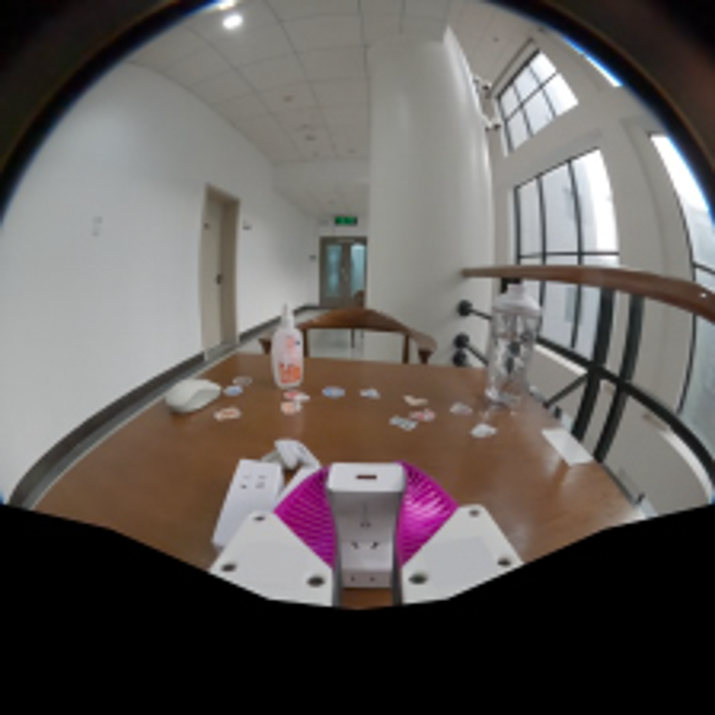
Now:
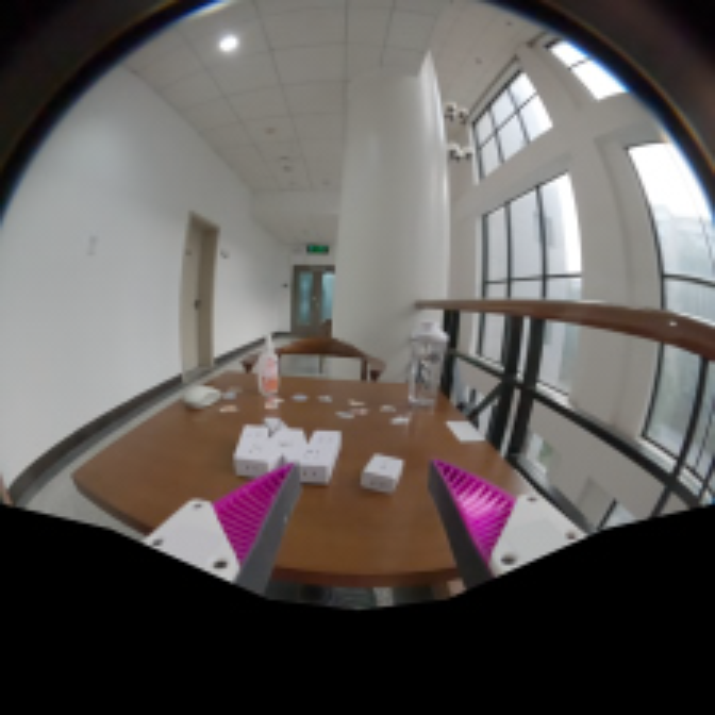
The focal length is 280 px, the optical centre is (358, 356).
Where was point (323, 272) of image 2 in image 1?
[352, 244]
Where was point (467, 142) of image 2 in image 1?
[494, 114]
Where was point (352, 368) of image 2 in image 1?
[392, 346]
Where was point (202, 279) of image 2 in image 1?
[223, 253]
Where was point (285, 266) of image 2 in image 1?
[313, 238]
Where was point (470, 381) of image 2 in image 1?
hidden
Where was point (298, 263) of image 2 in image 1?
[325, 234]
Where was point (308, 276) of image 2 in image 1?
[336, 247]
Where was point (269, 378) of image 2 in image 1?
[289, 363]
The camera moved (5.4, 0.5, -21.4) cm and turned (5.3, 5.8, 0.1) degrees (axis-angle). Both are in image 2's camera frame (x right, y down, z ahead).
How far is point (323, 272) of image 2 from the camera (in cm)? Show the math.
Match in image 1: (352, 244)
Lens distortion: small
Without the rotation = (352, 244) rotated by (-5.3, -5.8, -0.1) degrees = (324, 272)
Disparity in x = 324 - 323 = 1 px, too small to triangulate
Depth: about 708.3 cm
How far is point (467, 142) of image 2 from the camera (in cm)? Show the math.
Match in image 1: (494, 114)
Lens distortion: too large to triangulate
Depth: about 438.2 cm
